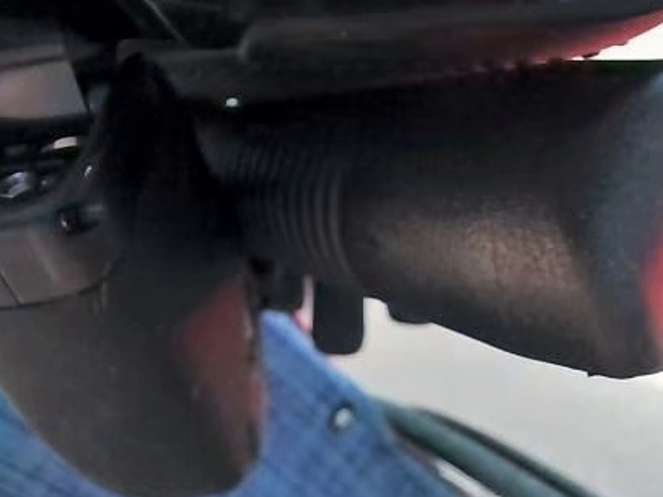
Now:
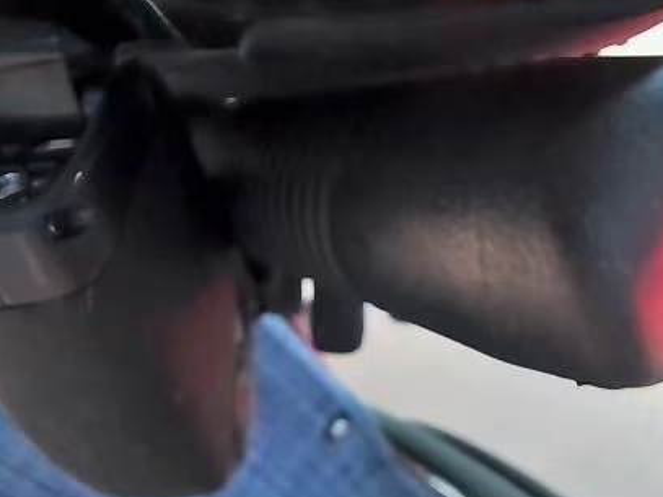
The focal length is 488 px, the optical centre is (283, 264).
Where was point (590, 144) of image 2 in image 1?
on the gripper
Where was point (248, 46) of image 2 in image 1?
on the gripper
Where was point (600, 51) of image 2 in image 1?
on the gripper
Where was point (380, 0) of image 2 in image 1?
on the gripper
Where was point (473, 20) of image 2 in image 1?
on the gripper
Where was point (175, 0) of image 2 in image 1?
on the gripper
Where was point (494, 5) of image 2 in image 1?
on the gripper
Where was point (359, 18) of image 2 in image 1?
on the gripper
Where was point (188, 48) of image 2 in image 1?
on the gripper
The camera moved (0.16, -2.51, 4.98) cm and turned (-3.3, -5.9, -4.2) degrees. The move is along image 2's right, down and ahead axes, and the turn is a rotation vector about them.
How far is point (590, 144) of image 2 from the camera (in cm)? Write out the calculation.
Same point in image 1: it moves with the camera, so can't triangulate
Depth by eye ≈ 4.9 cm
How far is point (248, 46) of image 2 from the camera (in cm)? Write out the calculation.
Same point in image 1: it moves with the camera, so can't triangulate
Depth by eye ≈ 5.5 cm
